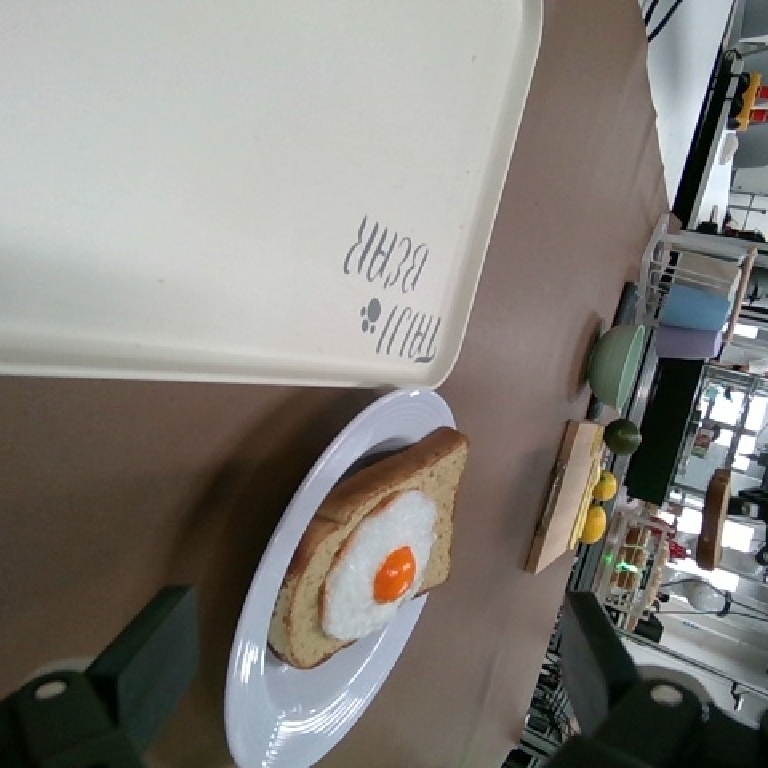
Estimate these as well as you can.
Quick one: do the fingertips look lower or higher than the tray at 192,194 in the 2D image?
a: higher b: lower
b: lower
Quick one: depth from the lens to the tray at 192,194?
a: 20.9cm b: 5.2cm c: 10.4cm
a: 20.9cm
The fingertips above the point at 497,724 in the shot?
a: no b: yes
b: yes
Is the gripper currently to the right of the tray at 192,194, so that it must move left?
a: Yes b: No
a: Yes
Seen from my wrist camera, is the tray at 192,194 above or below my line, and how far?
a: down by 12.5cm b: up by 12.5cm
b: up by 12.5cm
